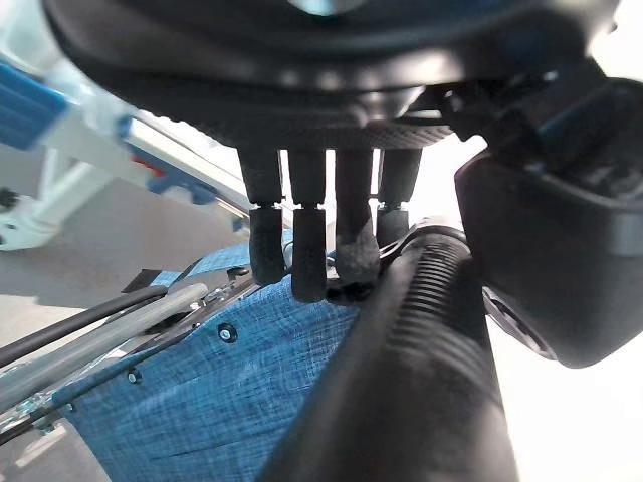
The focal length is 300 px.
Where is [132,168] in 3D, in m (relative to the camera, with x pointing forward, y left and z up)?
(0.410, 0.274, 0.114)

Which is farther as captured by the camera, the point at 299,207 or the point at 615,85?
the point at 299,207

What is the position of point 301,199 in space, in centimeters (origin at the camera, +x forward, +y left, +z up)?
(12.1, 1.4, 2.1)

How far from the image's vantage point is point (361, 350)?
0.188ft

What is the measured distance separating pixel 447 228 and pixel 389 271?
35 mm

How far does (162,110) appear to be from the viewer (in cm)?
6.1

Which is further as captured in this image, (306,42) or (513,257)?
(513,257)

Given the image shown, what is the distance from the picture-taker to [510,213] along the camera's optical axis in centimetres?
6.6

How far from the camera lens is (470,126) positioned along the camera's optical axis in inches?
2.51

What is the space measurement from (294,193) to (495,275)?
0.08 metres

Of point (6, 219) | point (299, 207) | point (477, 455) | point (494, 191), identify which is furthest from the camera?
point (6, 219)

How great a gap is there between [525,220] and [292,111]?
53 mm

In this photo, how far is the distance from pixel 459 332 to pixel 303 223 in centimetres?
7.4

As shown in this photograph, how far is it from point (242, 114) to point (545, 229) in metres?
0.07

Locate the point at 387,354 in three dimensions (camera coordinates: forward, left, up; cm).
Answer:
(5.4, -0.9, -1.8)

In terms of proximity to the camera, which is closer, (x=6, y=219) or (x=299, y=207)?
(x=299, y=207)

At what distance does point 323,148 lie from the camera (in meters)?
0.10

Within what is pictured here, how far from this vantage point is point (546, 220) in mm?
61

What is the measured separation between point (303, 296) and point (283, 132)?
62 mm

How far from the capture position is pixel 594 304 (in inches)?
2.42

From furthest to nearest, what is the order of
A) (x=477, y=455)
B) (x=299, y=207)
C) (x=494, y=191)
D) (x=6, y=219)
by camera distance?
(x=6, y=219)
(x=299, y=207)
(x=494, y=191)
(x=477, y=455)

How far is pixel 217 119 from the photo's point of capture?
65mm

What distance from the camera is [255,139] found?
78 millimetres
